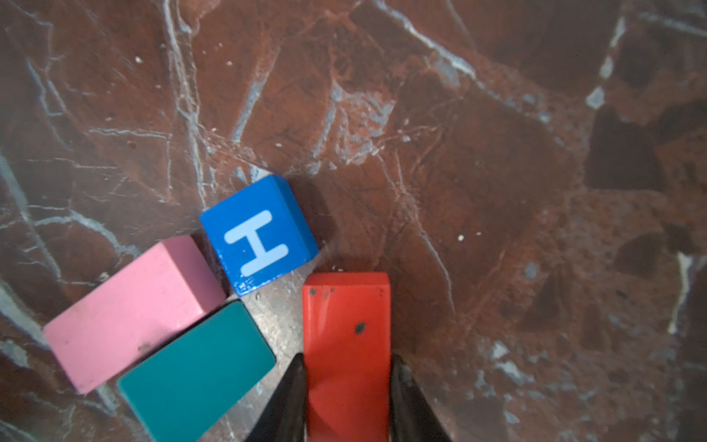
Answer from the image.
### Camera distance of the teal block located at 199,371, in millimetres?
The distance between the lens and the teal block located at 199,371 is 86 millimetres.

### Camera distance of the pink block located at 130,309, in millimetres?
The distance between the lens and the pink block located at 130,309 is 89 millimetres.

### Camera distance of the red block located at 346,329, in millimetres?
The distance between the lens and the red block located at 346,329 is 82 millimetres.

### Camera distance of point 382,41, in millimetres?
The distance between the lens and point 382,41 is 89 millimetres.

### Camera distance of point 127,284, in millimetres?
The distance between the lens and point 127,284 is 89 millimetres.

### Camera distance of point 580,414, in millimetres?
The distance between the lens and point 580,414 is 93 millimetres.

